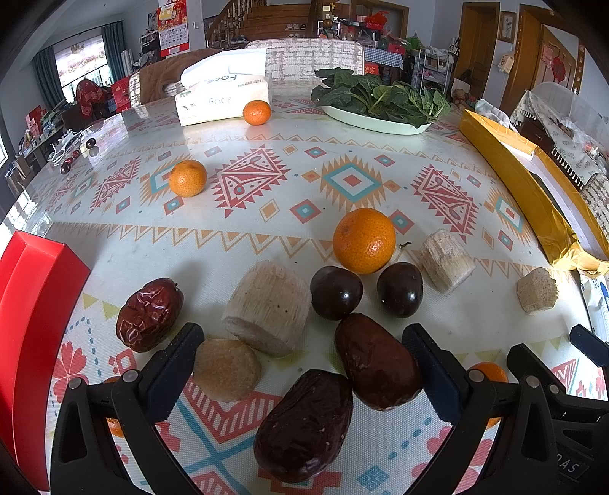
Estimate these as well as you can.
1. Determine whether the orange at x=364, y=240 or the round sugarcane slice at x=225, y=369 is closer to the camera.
The round sugarcane slice is closer to the camera.
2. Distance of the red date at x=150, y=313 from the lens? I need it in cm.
The red date at x=150, y=313 sits about 9.5cm away.
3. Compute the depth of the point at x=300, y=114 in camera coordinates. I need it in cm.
Approximately 29.1cm.
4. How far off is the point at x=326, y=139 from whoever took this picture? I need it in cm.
It's 23.8cm away.
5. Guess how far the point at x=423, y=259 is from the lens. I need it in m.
Estimated at 0.128m.
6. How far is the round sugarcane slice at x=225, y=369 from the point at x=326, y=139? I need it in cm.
About 24.1cm, straight-line.
